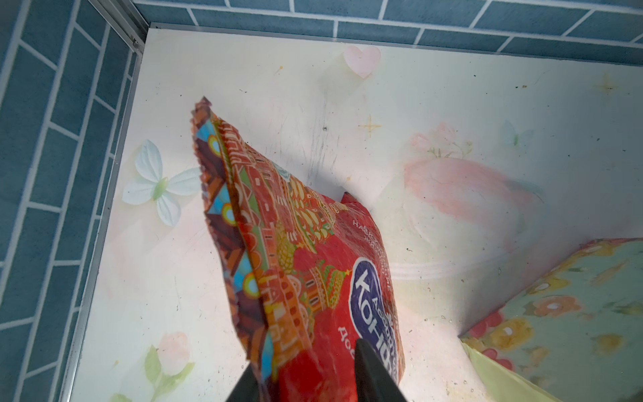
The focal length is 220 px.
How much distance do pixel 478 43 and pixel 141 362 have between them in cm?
60.1

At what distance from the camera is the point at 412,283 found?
0.273 m

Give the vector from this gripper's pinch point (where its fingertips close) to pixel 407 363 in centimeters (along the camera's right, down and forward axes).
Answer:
(10.9, 11.0, 16.6)

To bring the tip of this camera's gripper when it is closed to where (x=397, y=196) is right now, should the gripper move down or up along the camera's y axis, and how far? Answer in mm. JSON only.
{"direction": "up", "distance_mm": 73}

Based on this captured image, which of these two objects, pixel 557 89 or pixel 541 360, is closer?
pixel 541 360

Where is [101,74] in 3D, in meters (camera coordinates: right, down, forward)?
(-0.307, -0.192, 0.326)

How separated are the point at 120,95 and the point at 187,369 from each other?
0.388 meters

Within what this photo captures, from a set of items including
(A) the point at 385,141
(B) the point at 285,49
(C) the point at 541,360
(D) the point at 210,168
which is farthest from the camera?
(B) the point at 285,49

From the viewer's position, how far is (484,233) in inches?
11.06

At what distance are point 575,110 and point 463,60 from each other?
0.157 m

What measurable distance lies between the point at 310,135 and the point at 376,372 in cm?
27.5

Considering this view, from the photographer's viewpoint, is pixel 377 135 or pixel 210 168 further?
pixel 377 135

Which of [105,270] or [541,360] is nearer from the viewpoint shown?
[541,360]

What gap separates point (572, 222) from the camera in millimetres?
282

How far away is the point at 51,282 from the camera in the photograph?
0.932 ft

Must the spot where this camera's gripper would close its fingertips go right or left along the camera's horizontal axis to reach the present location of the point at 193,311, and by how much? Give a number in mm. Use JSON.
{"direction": "left", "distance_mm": 148}

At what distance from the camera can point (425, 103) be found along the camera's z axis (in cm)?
30.7

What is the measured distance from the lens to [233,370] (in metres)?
0.265

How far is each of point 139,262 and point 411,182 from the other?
36.0 centimetres

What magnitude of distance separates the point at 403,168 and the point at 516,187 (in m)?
0.145

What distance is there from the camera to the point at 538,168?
0.956 feet

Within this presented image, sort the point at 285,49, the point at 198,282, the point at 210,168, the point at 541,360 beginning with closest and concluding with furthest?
1. the point at 210,168
2. the point at 541,360
3. the point at 198,282
4. the point at 285,49

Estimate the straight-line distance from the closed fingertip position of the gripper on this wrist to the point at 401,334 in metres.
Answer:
0.214

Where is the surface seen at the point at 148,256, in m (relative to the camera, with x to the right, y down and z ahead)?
(-0.210, 0.048, 0.286)

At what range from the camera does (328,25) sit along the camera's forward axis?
0.330 metres

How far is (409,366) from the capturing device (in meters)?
0.260

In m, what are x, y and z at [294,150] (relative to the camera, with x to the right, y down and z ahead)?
(-0.026, -0.080, 0.301)
